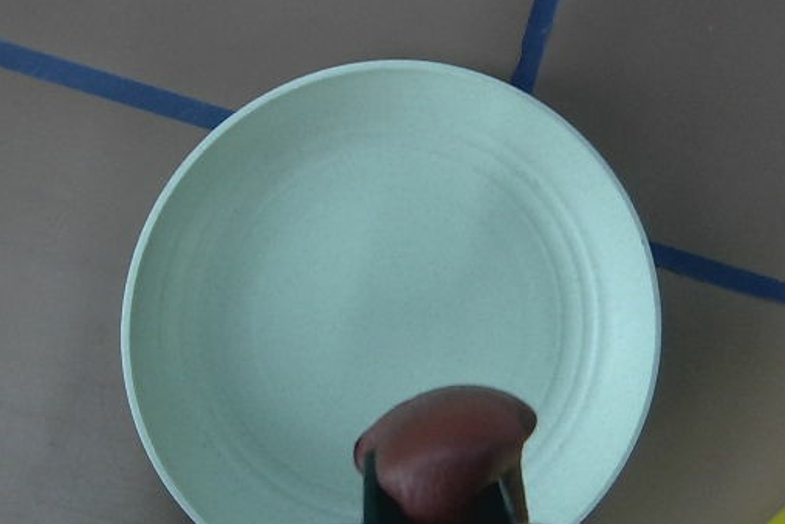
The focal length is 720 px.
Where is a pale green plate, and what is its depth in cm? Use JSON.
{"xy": [392, 230], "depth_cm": 28.1}
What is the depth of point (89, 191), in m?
0.273
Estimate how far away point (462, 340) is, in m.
0.285
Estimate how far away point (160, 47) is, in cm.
27.5
